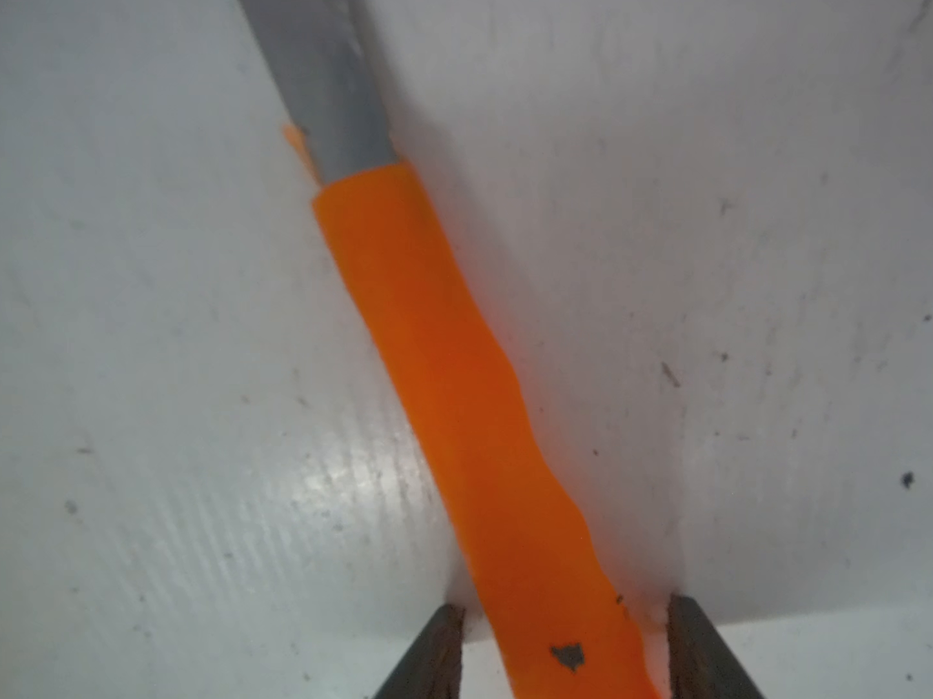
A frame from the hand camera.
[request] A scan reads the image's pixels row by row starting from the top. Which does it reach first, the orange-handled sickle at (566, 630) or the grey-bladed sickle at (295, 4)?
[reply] The grey-bladed sickle
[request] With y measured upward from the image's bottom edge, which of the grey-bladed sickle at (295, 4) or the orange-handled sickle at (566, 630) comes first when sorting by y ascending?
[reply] The orange-handled sickle
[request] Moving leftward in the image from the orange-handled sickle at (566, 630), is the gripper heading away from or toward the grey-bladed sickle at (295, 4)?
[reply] Toward
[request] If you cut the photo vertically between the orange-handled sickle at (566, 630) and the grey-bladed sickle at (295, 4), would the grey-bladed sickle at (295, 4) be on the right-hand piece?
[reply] No
